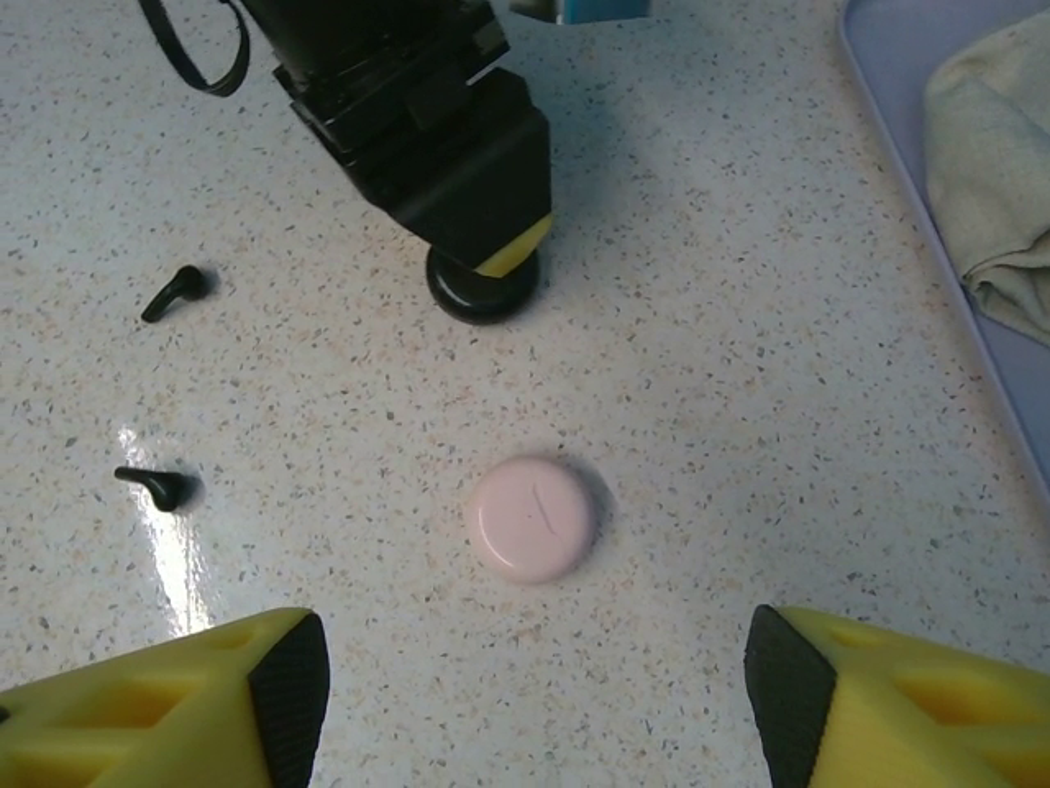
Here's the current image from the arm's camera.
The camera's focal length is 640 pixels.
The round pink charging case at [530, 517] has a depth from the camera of 24 centimetres.
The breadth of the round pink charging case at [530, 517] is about 5 centimetres.
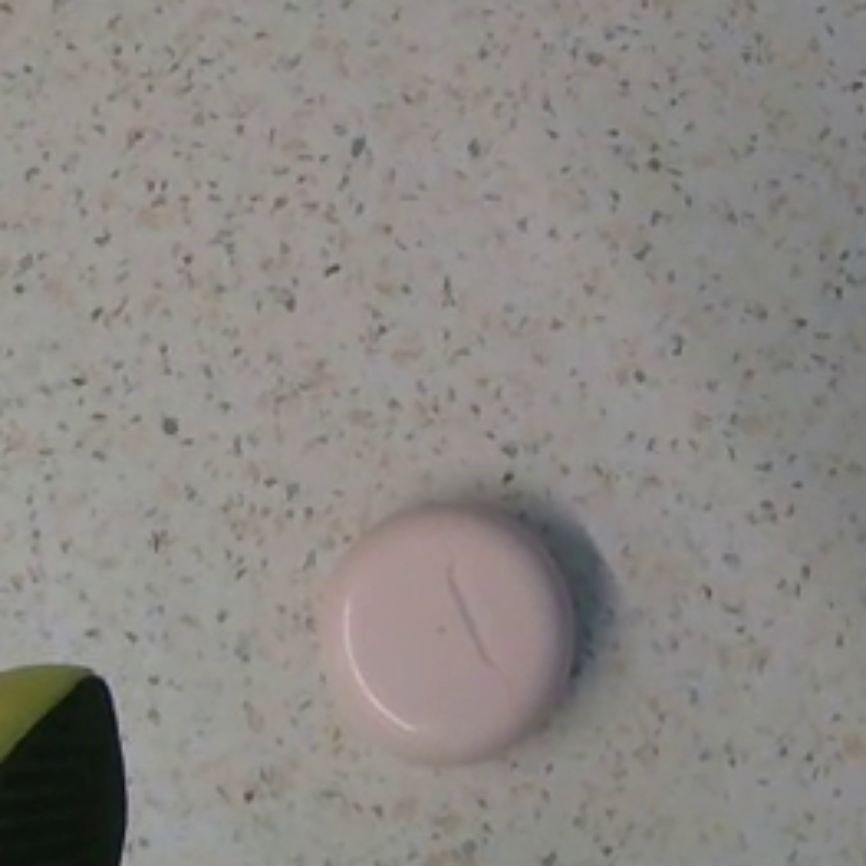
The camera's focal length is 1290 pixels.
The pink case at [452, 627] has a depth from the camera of 24 centimetres.
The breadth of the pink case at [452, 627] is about 5 centimetres.
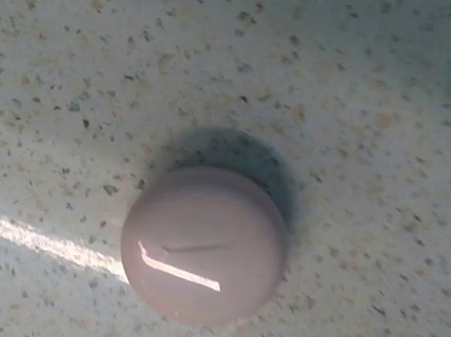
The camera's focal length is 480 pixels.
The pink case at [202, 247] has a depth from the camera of 13 centimetres.
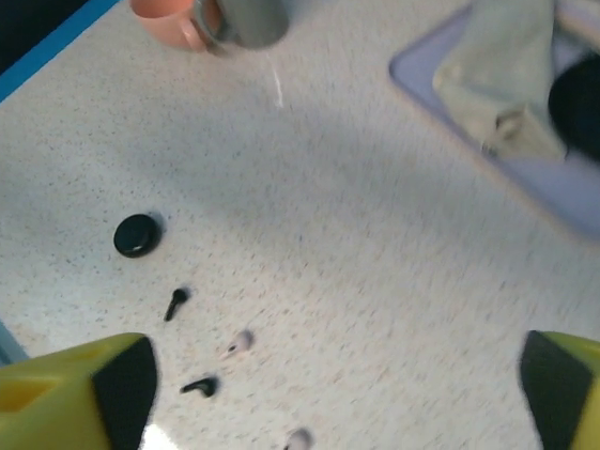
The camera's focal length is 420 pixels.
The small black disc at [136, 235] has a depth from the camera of 44 centimetres.
